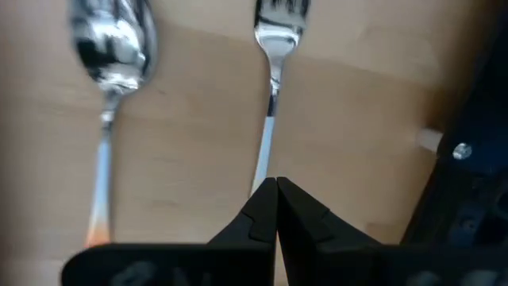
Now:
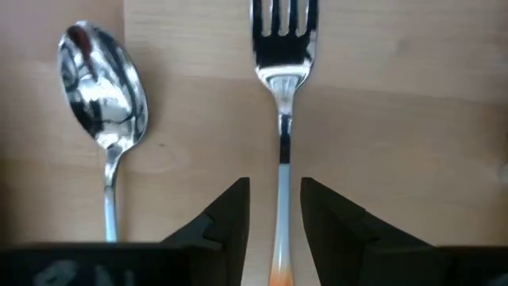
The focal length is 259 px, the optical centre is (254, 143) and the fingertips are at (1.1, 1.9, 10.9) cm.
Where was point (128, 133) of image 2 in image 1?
[134, 77]
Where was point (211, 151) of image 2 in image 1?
[206, 102]
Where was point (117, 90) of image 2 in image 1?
[132, 33]
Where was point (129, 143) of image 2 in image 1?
[132, 87]
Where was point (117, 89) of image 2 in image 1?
[133, 32]
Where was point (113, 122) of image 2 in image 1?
[121, 65]
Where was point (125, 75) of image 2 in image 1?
[144, 19]
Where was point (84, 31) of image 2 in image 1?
out of view
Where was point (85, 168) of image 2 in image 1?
[77, 109]
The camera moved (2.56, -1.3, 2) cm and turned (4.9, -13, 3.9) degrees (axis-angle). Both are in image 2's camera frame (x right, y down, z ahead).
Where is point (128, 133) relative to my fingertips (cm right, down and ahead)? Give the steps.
In image 1: (134, 77)
Lens distortion: small
With the camera's turn undone = (134, 77) rotated by (-4.9, 13, -3.9) degrees = (198, 110)
Parallax in x = 198 - 128 = 70 px
Pixels from centre = 198 - 254 = -56 px
Depth = (focal length * move right - pixels from centre * move ahead) / parallax = (259 * 2.56 - (-56) * 2) / 70 = (663.04 - (-112)) / 70 = 775.04 / 70 = 11.1 cm
Right of the camera = (x - centre x) * depth / focal length = (128 - 254) * 11.1 / 259 = -5.4 cm
Down from the camera = (y - centre y) * depth / focal length = (133 - 143) * 11.1 / 259 = -0.4 cm
From the fingertips = (right, down, depth) - fingertips = (-5.4, -0.4, 11.1) - (1.1, 1.9, 10.9) = (-6.5, -2.3, 0.2) cm
If I closed now, would that point be between the fingertips? no
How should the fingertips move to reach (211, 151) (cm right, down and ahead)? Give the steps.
In image 1: (206, 102)
Lens distortion: small
With the camera's turn undone = (206, 102) rotated by (-4.9, 13, -3.9) degrees = (264, 126)
Parallax in x = 264 - 211 = 53 px
Pixels from centre = 264 - 254 = 10 px
Depth = (focal length * move right - pixels from centre * move ahead) / parallax = (259 * 2.56 - 10 * 2) / 53 = (663.04 - 20) / 53 = 643.04 / 53 = 12.1 cm
Right of the camera = (x - centre x) * depth / focal length = (211 - 254) * 12.1 / 259 = -2.0 cm
Down from the camera = (y - centre y) * depth / focal length = (151 - 143) * 12.1 / 259 = 0.4 cm
From the fingertips = (right, down, depth) - fingertips = (-2.0, 0.4, 12.1) - (1.1, 1.9, 10.9) = (-3.1, -1.5, 1.2) cm
If I closed now, would that point be between the fingertips? no
